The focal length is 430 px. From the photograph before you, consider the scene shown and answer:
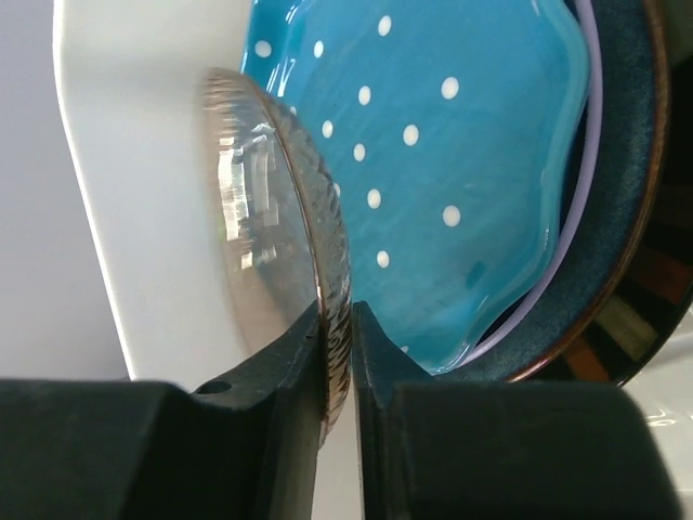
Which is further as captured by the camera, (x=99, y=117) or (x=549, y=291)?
(x=99, y=117)

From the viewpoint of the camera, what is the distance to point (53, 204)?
0.49m

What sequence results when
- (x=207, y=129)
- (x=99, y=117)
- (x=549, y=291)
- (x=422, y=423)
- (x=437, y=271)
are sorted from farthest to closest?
(x=99, y=117), (x=207, y=129), (x=437, y=271), (x=549, y=291), (x=422, y=423)

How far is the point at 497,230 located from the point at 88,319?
2.518ft

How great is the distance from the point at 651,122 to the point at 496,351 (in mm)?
84

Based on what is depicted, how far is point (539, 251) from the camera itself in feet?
0.39

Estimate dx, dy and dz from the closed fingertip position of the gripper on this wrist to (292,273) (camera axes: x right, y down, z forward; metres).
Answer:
(-0.020, -0.012, 0.028)

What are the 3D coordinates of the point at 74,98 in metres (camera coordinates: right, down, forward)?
(-0.164, -0.094, 0.246)

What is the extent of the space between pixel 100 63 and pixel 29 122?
0.807ft

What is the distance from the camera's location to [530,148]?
13.0 cm

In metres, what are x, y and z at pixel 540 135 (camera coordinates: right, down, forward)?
(0.055, -0.036, 0.124)

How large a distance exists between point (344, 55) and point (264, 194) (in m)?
0.07

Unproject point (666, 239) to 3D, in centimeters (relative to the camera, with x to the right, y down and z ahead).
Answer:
(8.7, -0.5, 11.7)

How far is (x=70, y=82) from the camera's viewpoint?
0.799 feet

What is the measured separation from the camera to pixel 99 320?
73.4 cm

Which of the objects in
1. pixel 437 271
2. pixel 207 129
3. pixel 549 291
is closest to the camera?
pixel 549 291

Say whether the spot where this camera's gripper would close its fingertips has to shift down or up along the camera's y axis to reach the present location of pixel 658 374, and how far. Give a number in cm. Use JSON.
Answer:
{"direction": "down", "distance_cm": 2.8}

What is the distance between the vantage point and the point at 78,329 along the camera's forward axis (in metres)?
0.72

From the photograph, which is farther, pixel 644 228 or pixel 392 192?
pixel 392 192

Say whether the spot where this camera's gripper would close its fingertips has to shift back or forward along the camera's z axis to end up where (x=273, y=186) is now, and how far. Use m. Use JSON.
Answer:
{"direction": "forward", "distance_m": 0.021}

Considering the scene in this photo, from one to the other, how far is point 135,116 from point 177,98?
29 millimetres

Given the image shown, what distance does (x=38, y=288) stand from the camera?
584 mm

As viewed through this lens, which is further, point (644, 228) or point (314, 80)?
point (314, 80)

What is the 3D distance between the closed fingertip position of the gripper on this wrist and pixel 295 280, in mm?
35

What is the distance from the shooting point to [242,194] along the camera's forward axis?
0.19 metres

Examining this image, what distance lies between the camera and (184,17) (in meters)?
0.24

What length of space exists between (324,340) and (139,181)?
189mm
